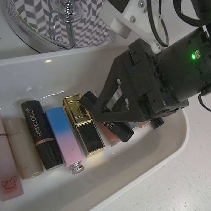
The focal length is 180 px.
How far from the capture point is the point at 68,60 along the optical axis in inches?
10.37

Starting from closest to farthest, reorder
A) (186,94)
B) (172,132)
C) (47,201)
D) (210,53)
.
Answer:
(210,53)
(186,94)
(47,201)
(172,132)

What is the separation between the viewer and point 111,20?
0.231 meters

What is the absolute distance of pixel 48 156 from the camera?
0.823ft

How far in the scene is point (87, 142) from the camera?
10.38 inches

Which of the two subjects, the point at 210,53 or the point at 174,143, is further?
the point at 174,143

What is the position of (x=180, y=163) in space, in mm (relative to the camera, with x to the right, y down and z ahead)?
(131, 97, 298)

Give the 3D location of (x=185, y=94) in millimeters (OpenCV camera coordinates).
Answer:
(88, -12, 189)

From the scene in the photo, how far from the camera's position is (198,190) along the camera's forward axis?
28.4 centimetres

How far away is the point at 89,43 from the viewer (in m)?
0.327

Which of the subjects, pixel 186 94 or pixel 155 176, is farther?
pixel 155 176

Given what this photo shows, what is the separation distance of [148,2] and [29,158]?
0.681 feet

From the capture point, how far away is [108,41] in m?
0.337

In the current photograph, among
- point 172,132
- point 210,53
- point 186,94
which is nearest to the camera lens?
point 210,53

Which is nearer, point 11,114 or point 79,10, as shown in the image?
point 11,114

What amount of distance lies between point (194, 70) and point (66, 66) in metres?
0.167

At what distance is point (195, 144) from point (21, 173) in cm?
27.3

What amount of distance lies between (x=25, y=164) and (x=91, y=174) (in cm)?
7.6

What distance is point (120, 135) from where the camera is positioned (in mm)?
259

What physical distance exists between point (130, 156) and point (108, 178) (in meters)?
0.046

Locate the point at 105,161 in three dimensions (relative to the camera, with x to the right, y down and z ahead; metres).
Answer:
(0.001, 0.078, 0.275)

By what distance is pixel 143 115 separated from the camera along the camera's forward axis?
19.5cm

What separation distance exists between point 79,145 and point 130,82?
4.98 inches
